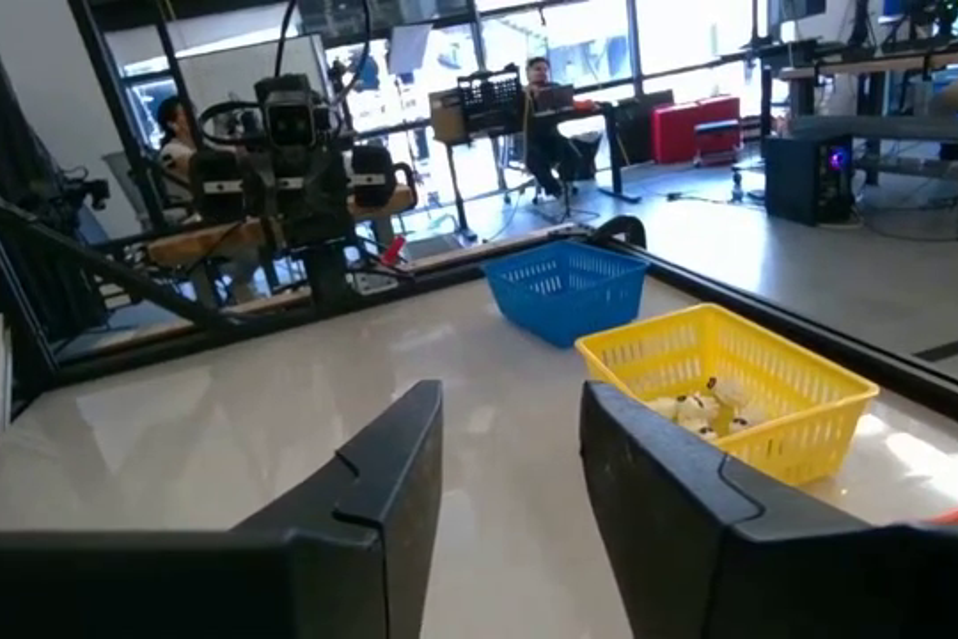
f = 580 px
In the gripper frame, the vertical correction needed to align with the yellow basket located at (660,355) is 0.12 meters down.
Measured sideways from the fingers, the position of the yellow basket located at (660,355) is 0.13 meters right.
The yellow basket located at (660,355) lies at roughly 0.42 meters from the camera.
